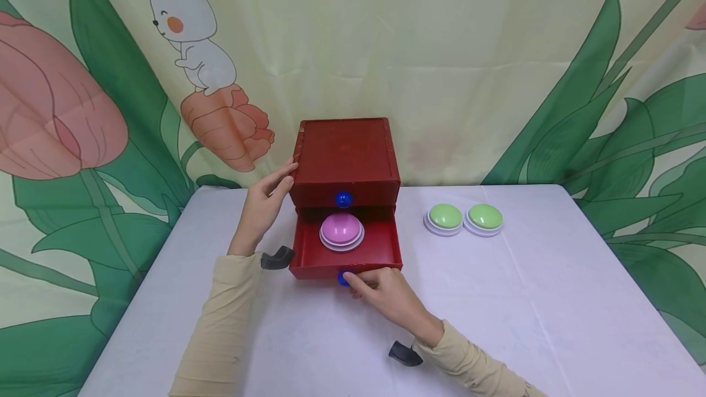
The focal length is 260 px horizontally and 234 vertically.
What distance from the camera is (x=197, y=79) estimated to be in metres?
0.486

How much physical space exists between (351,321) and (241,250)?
25.7cm

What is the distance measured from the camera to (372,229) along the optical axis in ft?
1.707

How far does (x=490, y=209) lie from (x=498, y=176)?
156mm

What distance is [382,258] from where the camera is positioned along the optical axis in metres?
0.499

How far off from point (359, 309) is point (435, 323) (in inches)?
7.06

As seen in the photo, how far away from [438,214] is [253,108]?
1.653ft

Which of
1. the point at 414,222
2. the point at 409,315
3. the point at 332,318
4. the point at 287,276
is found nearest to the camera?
the point at 409,315

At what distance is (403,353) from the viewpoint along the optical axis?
0.377m

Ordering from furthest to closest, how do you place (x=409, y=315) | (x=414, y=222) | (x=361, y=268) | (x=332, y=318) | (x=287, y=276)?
(x=414, y=222), (x=287, y=276), (x=332, y=318), (x=361, y=268), (x=409, y=315)

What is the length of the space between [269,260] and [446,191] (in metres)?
0.496

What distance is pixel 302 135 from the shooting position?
51.3 cm

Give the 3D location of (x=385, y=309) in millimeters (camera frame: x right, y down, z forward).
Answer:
(51, 173, 363)

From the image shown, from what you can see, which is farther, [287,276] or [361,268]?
[287,276]

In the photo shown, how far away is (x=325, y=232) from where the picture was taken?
19.09 inches

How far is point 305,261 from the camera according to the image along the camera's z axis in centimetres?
48.0

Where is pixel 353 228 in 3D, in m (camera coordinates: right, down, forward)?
(0.008, 0.062, 0.485)

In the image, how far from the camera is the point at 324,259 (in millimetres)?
483

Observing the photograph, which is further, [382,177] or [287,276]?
[287,276]

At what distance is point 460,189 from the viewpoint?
0.691 meters

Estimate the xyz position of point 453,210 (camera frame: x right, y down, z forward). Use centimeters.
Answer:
(24.6, 3.1, 61.0)

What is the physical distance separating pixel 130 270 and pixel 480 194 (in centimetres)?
84.6
